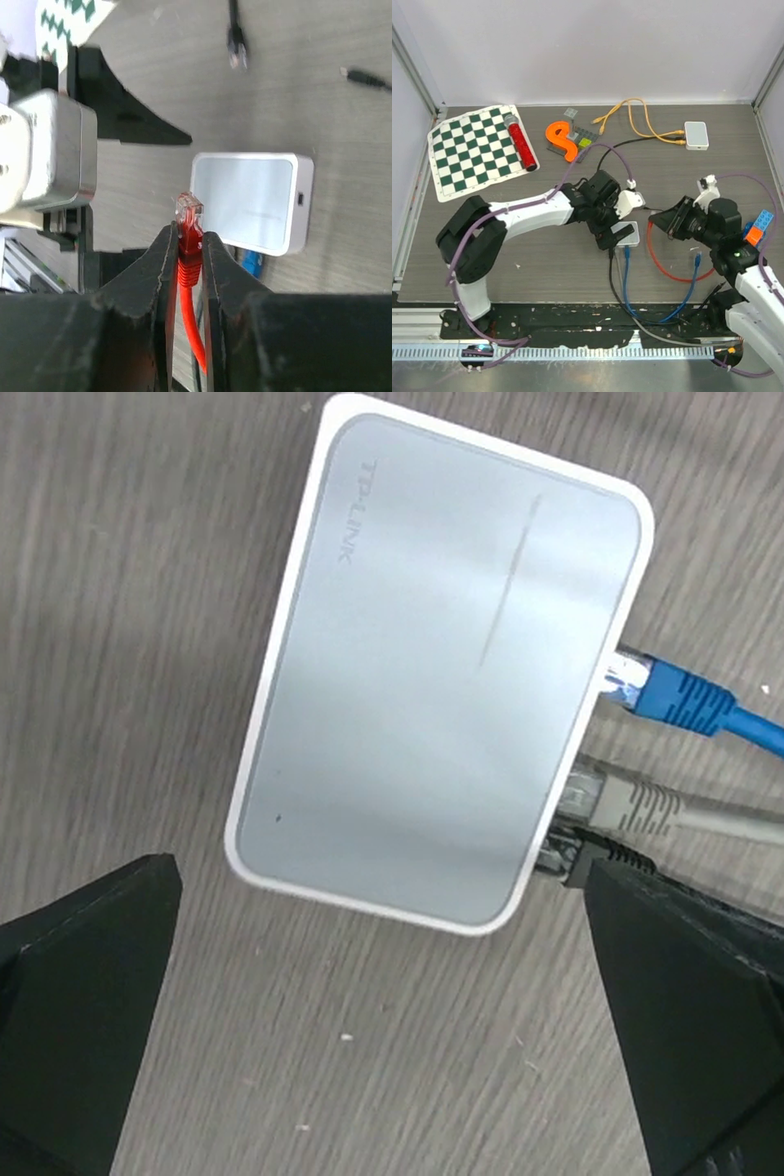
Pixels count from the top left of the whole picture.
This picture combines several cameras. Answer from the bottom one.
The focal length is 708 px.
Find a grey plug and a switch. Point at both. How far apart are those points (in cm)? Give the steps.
Grey plug: at (618, 801), depth ~ 16.6 cm
Switch: at (445, 685), depth ~ 14.7 cm
Gap across the image ~ 4.9 cm
Depth gap = 16.6 - 14.7 = 1.9 cm
Distance = sqrt(gap across the image**2 + depth gap**2) = sqrt(4.9**2 + 1.9**2) = 5.3 cm
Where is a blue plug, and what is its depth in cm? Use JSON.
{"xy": [667, 693], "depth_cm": 15.8}
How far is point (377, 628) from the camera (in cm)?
14.2
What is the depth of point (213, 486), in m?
0.154
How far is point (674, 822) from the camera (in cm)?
17.1
